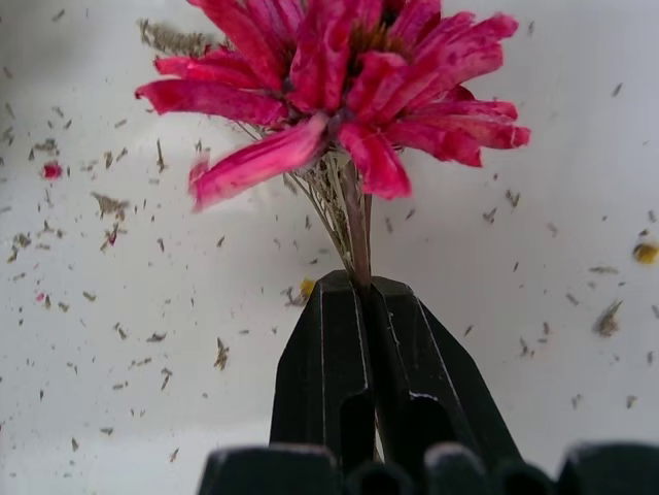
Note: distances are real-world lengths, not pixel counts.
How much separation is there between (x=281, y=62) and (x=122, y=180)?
85 mm

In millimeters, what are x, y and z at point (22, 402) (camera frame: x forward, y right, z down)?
(146, -110, 56)

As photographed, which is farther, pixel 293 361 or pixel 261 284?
pixel 261 284

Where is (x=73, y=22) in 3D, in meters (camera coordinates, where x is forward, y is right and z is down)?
(0.132, -0.083, -0.074)

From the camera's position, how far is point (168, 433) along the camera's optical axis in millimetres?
144

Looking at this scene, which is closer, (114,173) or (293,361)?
(293,361)

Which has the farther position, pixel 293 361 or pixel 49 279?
pixel 49 279

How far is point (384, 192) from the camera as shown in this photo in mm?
74

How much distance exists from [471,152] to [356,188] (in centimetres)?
2.5

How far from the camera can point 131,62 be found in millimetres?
134

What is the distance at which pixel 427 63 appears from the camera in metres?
0.078

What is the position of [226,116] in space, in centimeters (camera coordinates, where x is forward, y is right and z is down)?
(8.2, -2.0, -2.6)

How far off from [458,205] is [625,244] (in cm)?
5.6

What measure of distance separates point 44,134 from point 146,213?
4.4cm

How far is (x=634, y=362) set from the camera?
132 mm

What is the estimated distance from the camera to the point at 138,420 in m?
0.144

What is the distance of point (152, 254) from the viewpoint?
0.457ft

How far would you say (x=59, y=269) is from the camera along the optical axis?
0.141 m

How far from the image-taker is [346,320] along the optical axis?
0.239 feet

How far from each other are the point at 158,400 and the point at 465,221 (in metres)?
0.122

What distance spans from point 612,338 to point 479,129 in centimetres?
9.9
